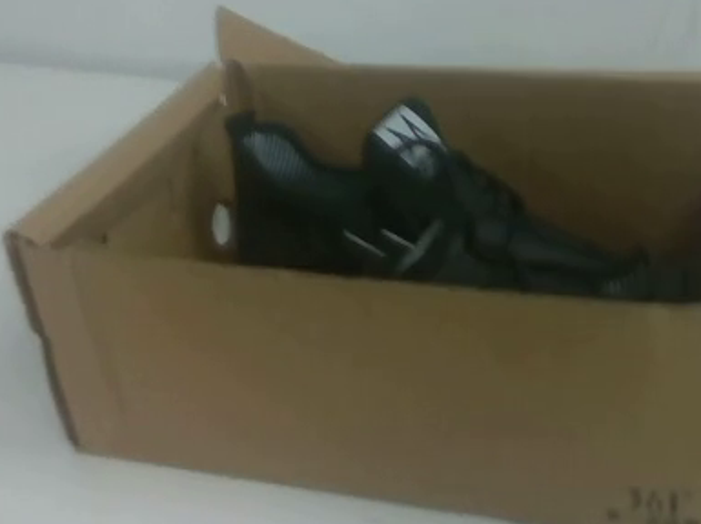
| camera-to-box near (412, 382) distance | 45 centimeters |
| depth reading for the shoe near (377, 210) | 57 centimeters |
| closer: point (487, 393) or point (348, 75) | point (487, 393) |
